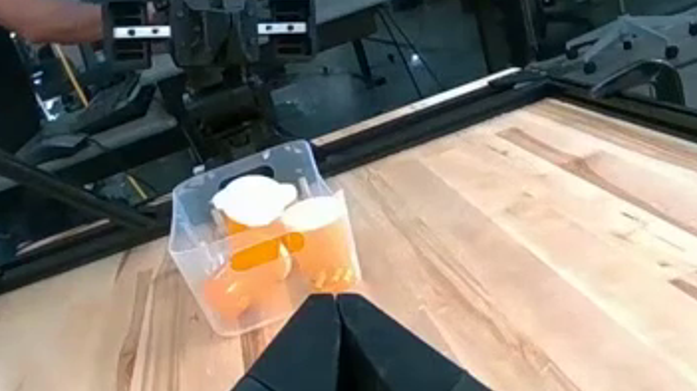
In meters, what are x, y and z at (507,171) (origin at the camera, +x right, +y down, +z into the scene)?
(0.149, -0.022, 0.634)

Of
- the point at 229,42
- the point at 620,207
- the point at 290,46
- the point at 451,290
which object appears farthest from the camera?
the point at 290,46

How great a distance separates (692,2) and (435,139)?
3.987m

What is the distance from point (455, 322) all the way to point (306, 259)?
11.9 cm

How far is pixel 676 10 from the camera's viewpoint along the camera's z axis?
13.536 ft

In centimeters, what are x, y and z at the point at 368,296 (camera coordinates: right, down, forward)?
(1.4, 7.7, 49.2)

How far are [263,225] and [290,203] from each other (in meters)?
0.077

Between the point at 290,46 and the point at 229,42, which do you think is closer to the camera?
the point at 229,42

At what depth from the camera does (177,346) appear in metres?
0.500

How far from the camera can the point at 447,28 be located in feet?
12.540

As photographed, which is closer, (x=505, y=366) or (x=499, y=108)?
(x=505, y=366)

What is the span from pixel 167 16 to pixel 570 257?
38.4 cm

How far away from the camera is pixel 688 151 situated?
0.564 m

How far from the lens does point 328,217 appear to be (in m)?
0.477

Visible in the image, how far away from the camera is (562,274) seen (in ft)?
1.468

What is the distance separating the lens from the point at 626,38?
12.561 feet

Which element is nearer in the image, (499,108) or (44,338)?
(44,338)

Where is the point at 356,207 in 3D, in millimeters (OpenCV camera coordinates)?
(6, 12, 664)

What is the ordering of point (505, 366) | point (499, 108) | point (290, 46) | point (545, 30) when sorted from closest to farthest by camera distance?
point (505, 366)
point (290, 46)
point (499, 108)
point (545, 30)

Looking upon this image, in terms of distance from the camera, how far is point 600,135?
649 millimetres

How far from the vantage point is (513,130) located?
735 mm

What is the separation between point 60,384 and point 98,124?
782 millimetres

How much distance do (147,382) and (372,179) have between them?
35.3 centimetres
